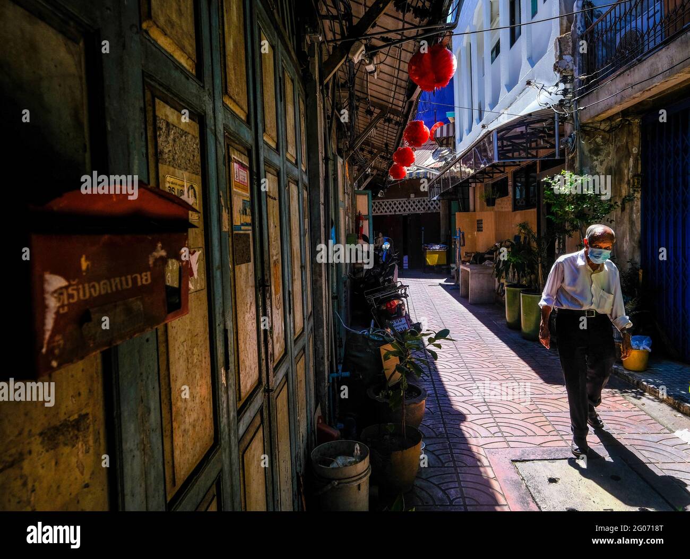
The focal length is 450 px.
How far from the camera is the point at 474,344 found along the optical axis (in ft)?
31.0

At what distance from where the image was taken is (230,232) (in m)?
2.08

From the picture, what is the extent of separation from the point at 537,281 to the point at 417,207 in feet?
57.2

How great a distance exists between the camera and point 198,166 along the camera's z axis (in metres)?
1.72

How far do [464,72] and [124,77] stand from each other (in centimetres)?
2089

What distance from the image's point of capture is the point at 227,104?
2154 millimetres

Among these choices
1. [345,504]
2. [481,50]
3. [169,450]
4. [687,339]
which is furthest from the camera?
[481,50]

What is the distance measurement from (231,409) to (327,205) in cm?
433

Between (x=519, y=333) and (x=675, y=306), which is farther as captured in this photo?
(x=519, y=333)

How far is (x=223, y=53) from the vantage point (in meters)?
2.12

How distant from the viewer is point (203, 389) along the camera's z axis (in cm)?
169

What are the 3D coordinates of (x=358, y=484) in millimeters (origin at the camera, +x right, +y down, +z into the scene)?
(100, 1578, 3443)

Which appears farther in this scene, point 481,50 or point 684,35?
point 481,50

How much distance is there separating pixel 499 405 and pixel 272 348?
4.36 meters

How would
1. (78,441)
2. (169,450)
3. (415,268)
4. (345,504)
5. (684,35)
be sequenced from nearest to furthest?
(78,441), (169,450), (345,504), (684,35), (415,268)

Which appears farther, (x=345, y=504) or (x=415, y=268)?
(x=415, y=268)

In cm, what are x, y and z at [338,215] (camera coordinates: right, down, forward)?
(-13, -120, 848)

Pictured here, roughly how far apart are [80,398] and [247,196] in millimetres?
1626

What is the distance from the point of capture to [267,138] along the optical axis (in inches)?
120

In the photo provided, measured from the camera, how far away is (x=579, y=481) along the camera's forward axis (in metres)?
4.27

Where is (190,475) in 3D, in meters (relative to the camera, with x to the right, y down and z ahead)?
(-0.53, 0.68, 1.55)

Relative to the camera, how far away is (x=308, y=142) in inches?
202

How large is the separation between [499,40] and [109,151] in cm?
1731
